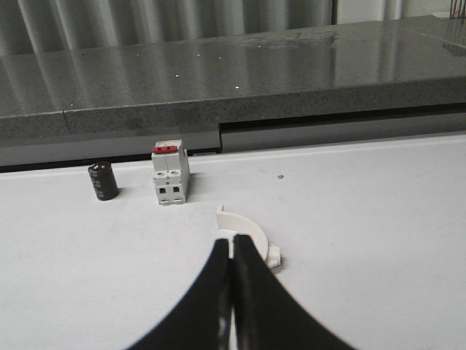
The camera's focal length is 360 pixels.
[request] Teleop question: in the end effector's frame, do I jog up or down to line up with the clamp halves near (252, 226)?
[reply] Down
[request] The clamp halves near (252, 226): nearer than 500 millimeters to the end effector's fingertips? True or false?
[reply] True
